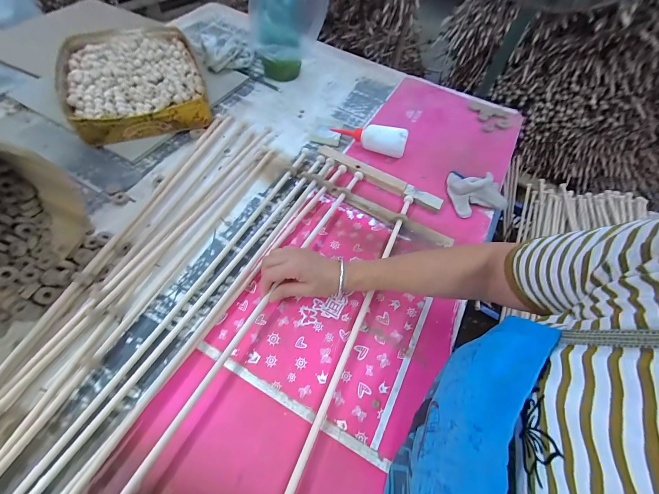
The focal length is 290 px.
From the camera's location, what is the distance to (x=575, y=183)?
52.24 inches

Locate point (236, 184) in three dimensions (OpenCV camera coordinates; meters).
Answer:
(-0.193, -0.130, 0.597)

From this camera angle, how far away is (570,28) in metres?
1.038

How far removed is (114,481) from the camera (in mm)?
334

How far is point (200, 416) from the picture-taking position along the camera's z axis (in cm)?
38.0

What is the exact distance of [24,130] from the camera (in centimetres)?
61.3

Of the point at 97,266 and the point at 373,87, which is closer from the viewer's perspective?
the point at 97,266

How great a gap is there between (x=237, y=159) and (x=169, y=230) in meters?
0.213

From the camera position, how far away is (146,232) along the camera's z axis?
51.4cm

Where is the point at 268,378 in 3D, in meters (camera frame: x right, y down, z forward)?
(-0.087, 0.187, 0.411)

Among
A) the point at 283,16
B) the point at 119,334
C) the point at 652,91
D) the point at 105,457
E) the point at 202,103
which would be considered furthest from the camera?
the point at 652,91

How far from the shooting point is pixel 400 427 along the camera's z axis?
39.3 cm

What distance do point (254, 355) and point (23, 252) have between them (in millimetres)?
401

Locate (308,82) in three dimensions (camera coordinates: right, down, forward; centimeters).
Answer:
(-5.9, -46.3, 80.9)

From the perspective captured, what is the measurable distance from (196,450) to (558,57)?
1609 mm

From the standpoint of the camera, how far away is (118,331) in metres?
0.418

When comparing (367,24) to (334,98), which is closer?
(334,98)

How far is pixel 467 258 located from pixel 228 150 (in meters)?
0.538

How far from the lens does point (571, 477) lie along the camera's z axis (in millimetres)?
166

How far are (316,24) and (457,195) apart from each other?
62.5 cm

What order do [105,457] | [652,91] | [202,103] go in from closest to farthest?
[105,457], [202,103], [652,91]

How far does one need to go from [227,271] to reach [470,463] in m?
0.414

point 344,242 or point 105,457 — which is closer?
point 105,457
